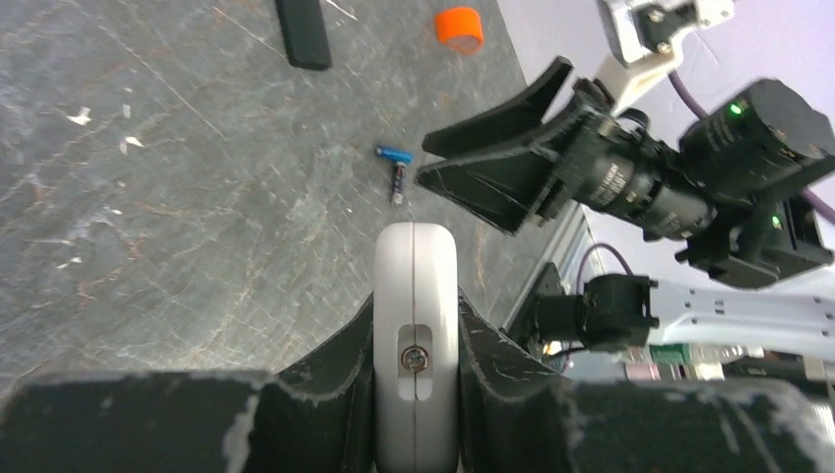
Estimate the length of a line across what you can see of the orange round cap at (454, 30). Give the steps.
True size ≈ 5.5 cm
Edge pixels: (436, 30), (481, 30)
Size in pixels = 481 - 436 = 45 px
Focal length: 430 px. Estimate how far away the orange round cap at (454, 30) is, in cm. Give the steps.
Depth = focal length · true size / size in pixels = 430 · 5.5 / 45 = 52.6 cm
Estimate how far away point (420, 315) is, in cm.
8.4
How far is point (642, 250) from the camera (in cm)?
78.0
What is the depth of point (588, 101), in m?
0.24
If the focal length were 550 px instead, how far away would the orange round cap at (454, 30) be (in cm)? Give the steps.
Depth = focal length · true size / size in pixels = 550 · 5.5 / 45 = 67.2 cm
